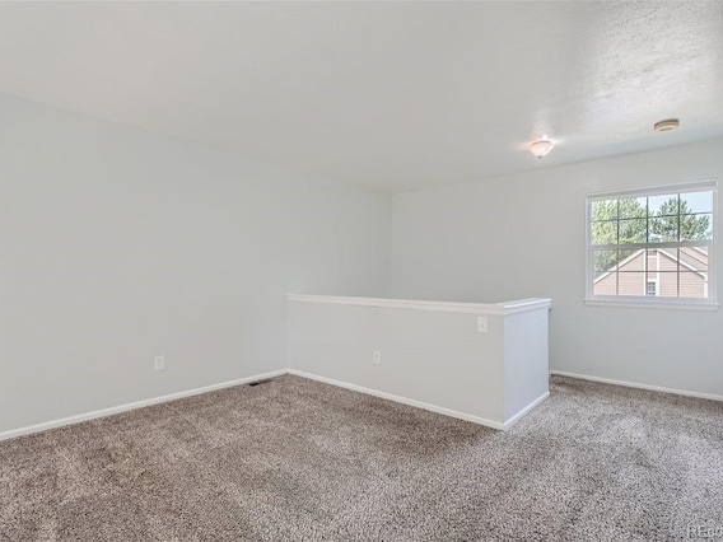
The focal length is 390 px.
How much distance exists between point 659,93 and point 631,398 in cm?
257

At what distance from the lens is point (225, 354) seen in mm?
3948

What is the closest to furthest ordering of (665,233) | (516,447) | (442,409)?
1. (516,447)
2. (442,409)
3. (665,233)

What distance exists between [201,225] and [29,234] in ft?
4.22

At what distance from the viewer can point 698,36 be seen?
2.00 m

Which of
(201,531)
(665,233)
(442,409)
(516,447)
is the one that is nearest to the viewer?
(201,531)

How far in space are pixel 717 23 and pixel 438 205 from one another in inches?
142

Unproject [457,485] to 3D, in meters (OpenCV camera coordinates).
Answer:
(0.52, 1.15, 2.12)

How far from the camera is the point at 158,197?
11.5 ft

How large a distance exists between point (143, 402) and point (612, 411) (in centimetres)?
394

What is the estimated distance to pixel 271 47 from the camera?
2127 mm

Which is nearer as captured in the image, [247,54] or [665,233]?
[247,54]

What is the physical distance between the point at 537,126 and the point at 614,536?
9.27 ft

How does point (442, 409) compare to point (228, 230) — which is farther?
point (228, 230)

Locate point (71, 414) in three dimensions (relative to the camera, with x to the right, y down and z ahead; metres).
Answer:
(-2.20, 1.09, 3.00)

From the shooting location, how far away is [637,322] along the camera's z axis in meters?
3.95

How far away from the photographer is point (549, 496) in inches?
79.7

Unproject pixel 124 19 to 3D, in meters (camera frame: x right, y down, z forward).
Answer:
(-1.14, -1.21, 1.90)

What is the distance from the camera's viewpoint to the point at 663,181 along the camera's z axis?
380cm

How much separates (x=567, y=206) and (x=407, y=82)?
2.76m

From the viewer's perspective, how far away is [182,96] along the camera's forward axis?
2.72 metres

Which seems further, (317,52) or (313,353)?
(313,353)

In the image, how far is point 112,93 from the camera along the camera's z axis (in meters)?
2.69
